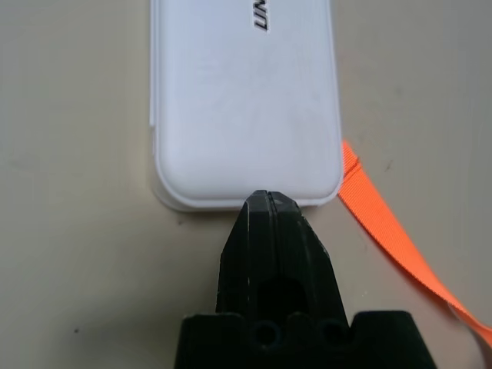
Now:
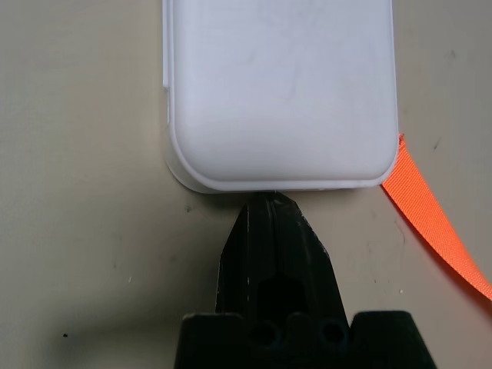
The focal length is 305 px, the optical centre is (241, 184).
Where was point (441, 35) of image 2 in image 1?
[385, 64]
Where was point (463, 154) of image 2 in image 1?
[410, 162]
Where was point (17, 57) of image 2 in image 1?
[33, 88]
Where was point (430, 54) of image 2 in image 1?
[377, 79]
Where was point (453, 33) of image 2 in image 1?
[395, 63]
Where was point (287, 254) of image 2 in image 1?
on the gripper
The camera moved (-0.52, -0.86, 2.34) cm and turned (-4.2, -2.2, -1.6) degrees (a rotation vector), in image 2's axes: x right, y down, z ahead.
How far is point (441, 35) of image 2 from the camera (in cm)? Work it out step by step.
In image 1: (385, 64)
Lens distortion: small
With the camera's turn undone = (385, 64) rotated by (4.2, 2.2, 1.6) degrees = (408, 39)
Disparity in x = 408 - 441 = -33 px
Pixels from centre = 408 - 241 = 167 px
Depth = (focal length * move right - pixels from centre * move ahead) / disparity = (305 * (-0.52) - 167 * 2.34) / (-33) = (-158.6 - 390.78) / (-33) = -549.38 / (-33) = 16.6 cm
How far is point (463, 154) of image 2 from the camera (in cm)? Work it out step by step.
In image 1: (410, 162)
Lens distortion: small
With the camera's turn undone = (410, 162) rotated by (4.2, 2.2, 1.6) degrees = (428, 144)
Disparity in x = 428 - 463 = -35 px
Pixels from centre = 428 - 241 = 187 px
Depth = (focal length * move right - pixels from centre * move ahead) / disparity = (305 * (-0.52) - 187 * 2.34) / (-35) = (-158.6 - 437.58) / (-35) = -596.18 / (-35) = 17.0 cm
